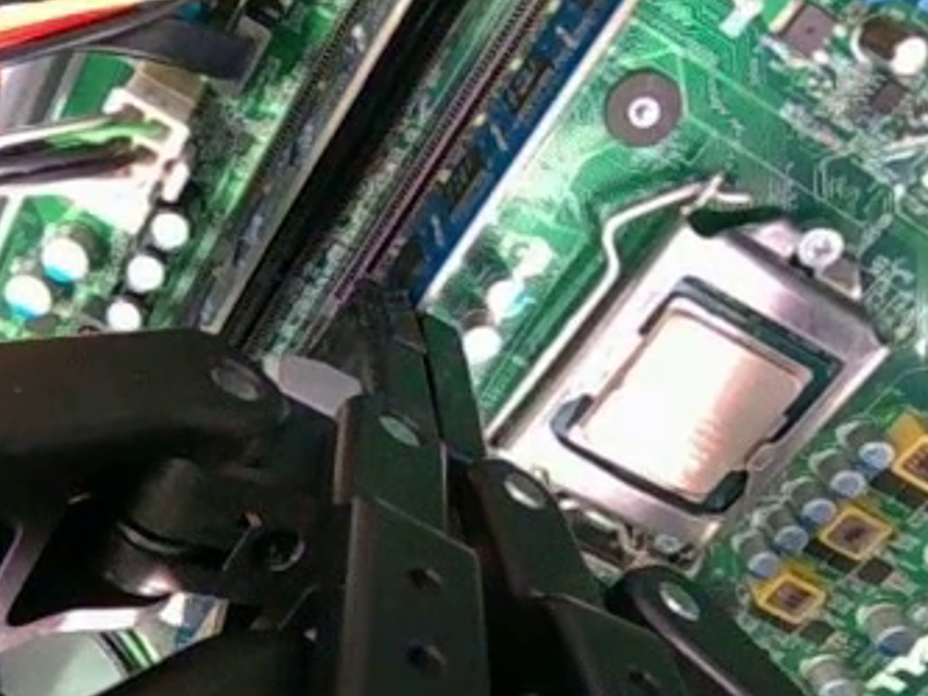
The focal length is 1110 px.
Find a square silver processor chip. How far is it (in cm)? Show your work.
Location: (698, 402)
Opposite edges: (644, 480), (738, 329)
Span in pixels = sqrt((738 - 644)^2 + (480 - 329)^2) = 178 px
True span ≈ 3.3 cm
Distance from the camera = focal length * true span / span in pixels = 1110 * 3.3 / 178 = 20.6 cm
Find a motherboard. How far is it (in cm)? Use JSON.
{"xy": [712, 82], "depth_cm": 17.0}
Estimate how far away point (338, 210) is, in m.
0.182
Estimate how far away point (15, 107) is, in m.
0.186
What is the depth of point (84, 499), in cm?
11.2
